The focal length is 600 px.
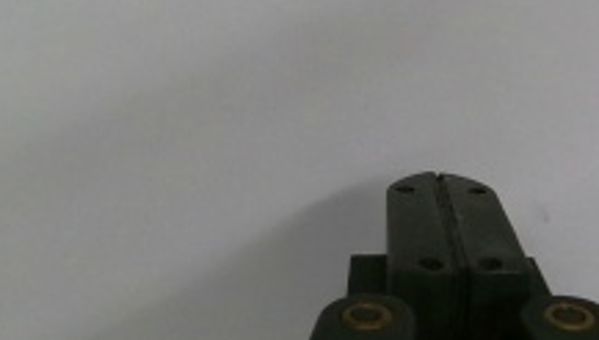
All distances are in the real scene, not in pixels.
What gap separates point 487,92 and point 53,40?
8.8 cm

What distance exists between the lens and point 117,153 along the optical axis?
12.3 centimetres

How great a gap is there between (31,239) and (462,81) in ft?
0.29

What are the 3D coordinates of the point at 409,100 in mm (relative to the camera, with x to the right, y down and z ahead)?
(23, -14, 123)

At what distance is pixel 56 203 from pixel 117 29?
0.04 m

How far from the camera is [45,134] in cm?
12.6

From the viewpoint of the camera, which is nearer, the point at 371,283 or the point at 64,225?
the point at 371,283

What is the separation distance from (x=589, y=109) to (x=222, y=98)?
0.08 meters

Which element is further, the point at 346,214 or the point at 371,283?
the point at 346,214

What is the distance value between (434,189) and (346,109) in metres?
0.03

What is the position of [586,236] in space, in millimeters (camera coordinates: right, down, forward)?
(57, 13, 111)

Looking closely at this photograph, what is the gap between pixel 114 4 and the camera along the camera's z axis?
134mm

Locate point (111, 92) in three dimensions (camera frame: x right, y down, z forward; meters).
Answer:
(-0.036, -0.015, 0.128)

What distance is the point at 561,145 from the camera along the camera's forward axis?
4.62 inches

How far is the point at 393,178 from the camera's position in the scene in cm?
11.8

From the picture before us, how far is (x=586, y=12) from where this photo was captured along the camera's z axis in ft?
0.41

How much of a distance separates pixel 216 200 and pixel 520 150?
6.1 centimetres

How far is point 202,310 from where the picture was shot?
112 millimetres

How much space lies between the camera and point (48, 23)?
0.438 ft

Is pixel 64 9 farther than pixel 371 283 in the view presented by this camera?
Yes

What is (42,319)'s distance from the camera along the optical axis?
0.11 metres
